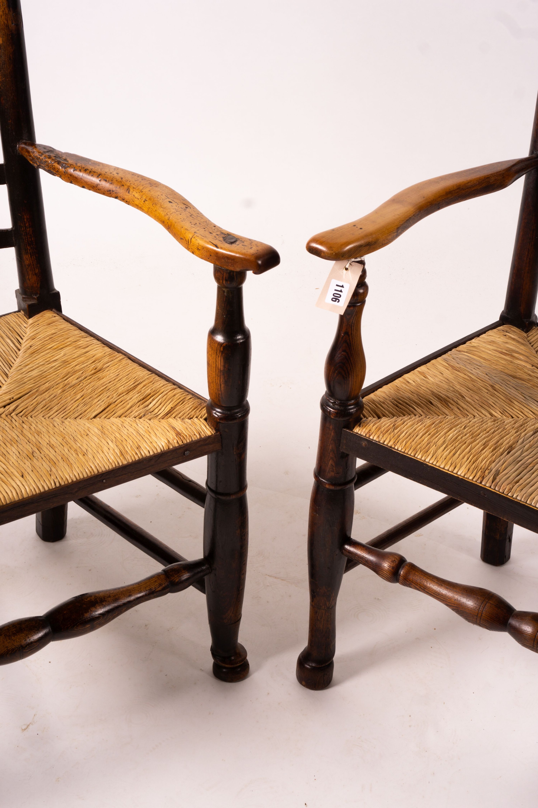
The auction tag has a depth from the camera of 1.85 meters.
Of the back leg at column 496, row 540 and the curved wooden armrest at column 156, row 208, the camera is closer to the curved wooden armrest.
The distance between the lens and pixel column 106, row 419 is 1.95 meters.
In camera coordinates, pixel column 244, row 683 has a depth of 2.18 meters.
The auction tag at column 340, row 285 and the curved wooden armrest at column 156, row 208 sit about 0.30 meters from each other.
The z-distance from the camera to pixel column 60, row 431 is 1.92 meters.
As the crow flies, the back leg at column 496, row 540 to pixel column 244, row 683 is 0.58 meters.
The camera sees pixel column 402, row 210 at a depth of 1.87 meters.
